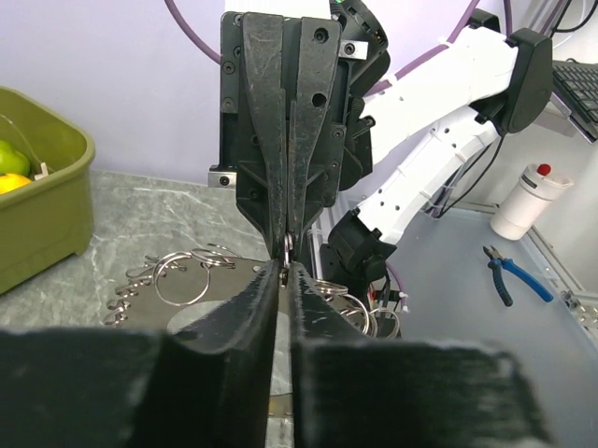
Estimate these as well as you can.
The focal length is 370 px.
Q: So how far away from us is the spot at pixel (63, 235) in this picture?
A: 490 mm.
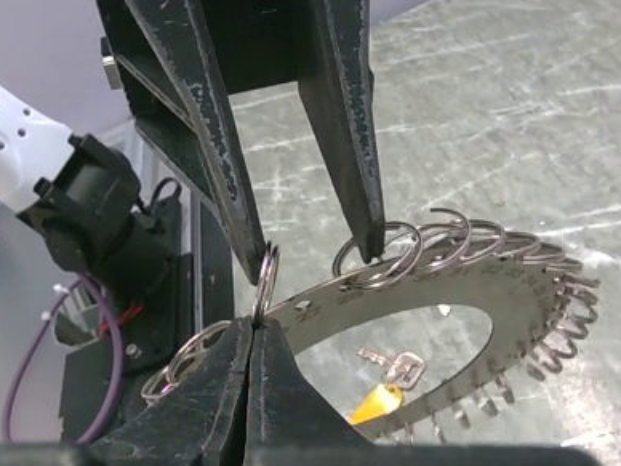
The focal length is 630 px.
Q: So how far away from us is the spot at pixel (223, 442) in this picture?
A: 76 mm.
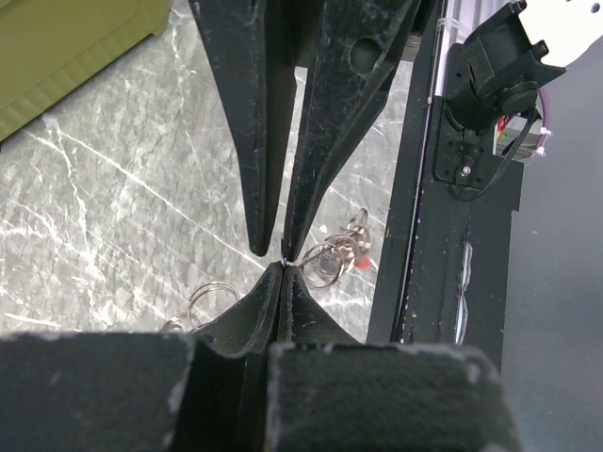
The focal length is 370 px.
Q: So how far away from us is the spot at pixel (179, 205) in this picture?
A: 434 mm.
